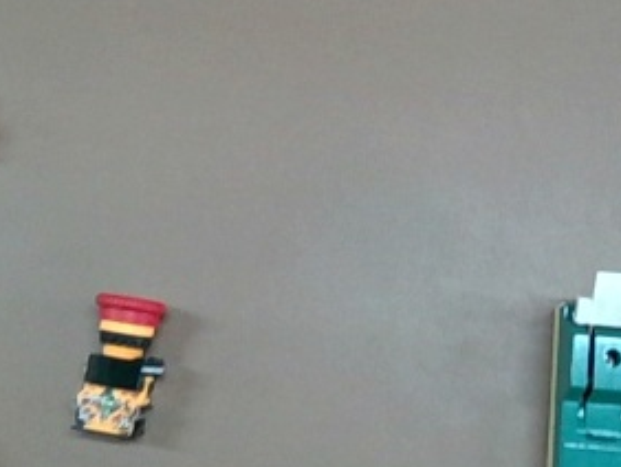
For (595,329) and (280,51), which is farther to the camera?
(280,51)

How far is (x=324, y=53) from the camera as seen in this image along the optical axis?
0.513 m

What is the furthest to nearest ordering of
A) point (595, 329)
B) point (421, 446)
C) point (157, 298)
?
point (157, 298) → point (421, 446) → point (595, 329)

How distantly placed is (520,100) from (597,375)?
0.170m

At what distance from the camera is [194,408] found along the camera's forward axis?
0.476 m

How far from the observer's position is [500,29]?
506 millimetres

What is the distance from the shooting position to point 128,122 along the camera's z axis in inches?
20.31

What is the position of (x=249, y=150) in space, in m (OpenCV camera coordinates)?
(-0.035, -0.048, 0.505)

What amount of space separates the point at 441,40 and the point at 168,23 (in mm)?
166

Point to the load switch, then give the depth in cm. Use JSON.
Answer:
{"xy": [604, 426], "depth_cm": 42.3}

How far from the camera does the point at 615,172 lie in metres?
0.482

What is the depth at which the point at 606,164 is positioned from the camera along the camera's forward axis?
0.483 metres

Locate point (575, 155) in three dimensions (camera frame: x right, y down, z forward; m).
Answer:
(0.153, -0.045, 0.486)

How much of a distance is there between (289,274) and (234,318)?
0.131ft

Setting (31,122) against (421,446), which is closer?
(421,446)

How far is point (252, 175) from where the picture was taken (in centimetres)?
50.2

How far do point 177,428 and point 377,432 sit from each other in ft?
0.365

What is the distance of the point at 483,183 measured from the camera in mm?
487
